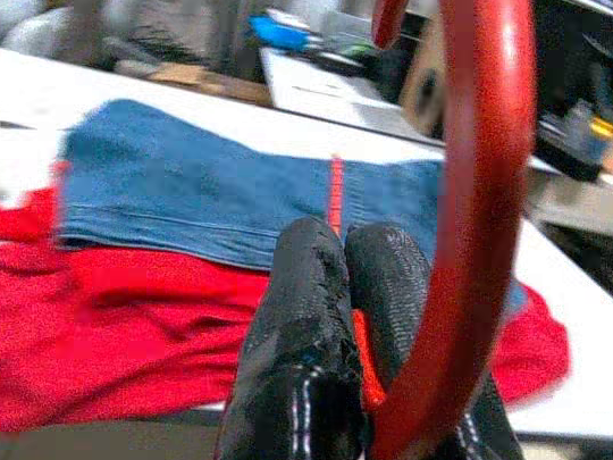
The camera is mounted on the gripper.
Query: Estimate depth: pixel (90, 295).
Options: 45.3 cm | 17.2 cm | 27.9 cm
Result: 27.9 cm
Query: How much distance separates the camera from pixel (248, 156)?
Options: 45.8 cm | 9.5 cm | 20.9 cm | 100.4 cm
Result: 45.8 cm
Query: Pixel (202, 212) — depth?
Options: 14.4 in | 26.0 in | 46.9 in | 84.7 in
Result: 14.4 in
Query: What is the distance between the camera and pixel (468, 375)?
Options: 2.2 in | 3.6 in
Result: 2.2 in
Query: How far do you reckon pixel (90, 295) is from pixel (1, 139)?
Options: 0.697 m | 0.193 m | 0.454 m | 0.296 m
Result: 0.296 m
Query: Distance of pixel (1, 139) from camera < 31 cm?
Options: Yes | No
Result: No
